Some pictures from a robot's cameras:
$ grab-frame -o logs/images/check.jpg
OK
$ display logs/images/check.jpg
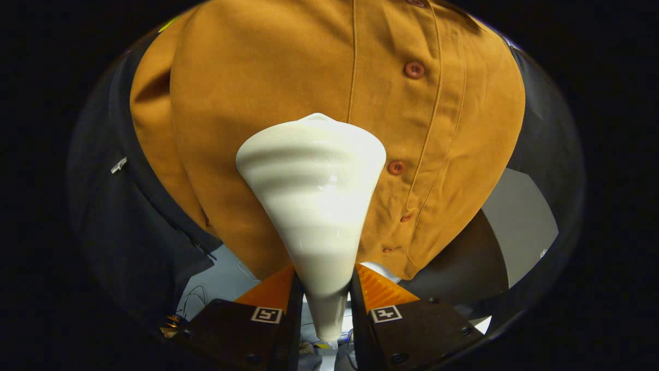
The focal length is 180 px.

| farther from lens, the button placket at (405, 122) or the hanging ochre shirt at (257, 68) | The button placket |
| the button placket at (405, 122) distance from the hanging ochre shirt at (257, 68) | 11 cm |
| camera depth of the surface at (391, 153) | 13 cm |
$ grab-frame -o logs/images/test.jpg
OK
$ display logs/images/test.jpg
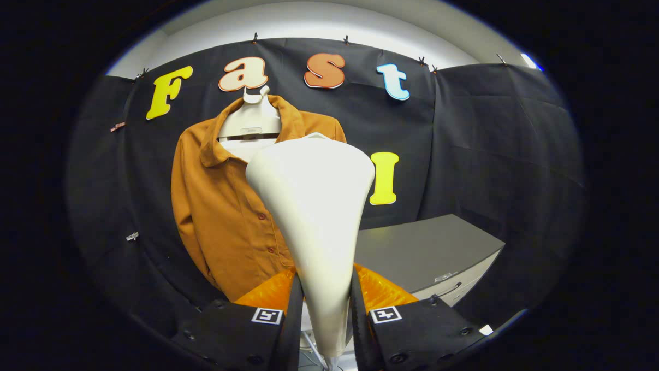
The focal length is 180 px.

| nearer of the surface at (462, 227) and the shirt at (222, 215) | The shirt at (222, 215) |
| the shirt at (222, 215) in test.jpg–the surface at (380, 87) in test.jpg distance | 100 cm |
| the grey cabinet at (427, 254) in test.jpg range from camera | 42 cm |
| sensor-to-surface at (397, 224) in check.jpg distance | 18 cm |
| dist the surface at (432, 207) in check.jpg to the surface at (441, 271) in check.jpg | 16 cm |
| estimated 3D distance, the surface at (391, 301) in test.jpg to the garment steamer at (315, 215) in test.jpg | 7 cm |
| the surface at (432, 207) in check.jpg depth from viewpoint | 18 cm |
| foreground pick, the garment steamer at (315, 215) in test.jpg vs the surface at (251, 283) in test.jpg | The garment steamer at (315, 215) in test.jpg |
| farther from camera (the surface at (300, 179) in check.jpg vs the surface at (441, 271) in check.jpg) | The surface at (441, 271) in check.jpg |
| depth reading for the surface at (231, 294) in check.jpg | 74 cm |
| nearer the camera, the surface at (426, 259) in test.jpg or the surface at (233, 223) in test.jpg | The surface at (233, 223) in test.jpg |
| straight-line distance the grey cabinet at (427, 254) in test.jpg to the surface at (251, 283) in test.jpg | 48 cm |
